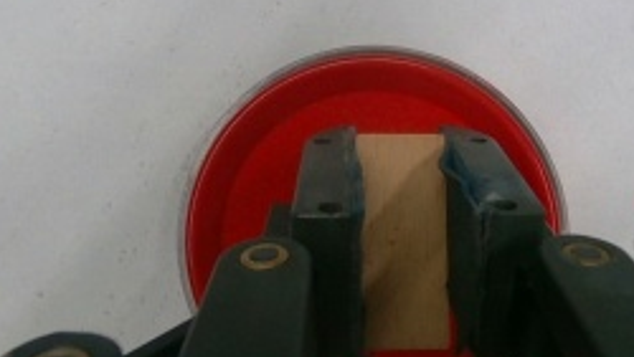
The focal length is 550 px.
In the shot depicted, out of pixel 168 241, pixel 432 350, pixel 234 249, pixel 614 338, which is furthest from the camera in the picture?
pixel 168 241

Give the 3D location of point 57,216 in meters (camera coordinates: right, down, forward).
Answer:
(-0.061, 0.009, 0.135)

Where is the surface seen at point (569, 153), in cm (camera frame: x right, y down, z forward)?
(5.7, -0.6, 12.0)

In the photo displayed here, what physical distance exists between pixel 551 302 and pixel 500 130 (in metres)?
0.05

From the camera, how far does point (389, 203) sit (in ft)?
0.33

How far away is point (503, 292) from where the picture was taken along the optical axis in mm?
82

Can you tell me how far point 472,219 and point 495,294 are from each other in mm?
12

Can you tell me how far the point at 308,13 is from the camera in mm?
130

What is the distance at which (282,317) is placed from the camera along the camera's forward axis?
2.59 inches

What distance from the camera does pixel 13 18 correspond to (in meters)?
0.14

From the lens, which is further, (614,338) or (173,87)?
(173,87)

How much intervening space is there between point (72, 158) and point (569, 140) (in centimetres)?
11.5

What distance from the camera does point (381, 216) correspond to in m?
0.10

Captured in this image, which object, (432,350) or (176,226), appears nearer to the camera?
(432,350)

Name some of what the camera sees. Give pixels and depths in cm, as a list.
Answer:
- small wooden block (404, 249): 10.0 cm

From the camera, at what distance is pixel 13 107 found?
0.455 feet

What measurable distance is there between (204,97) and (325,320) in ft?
0.23

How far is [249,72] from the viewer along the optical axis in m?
0.13
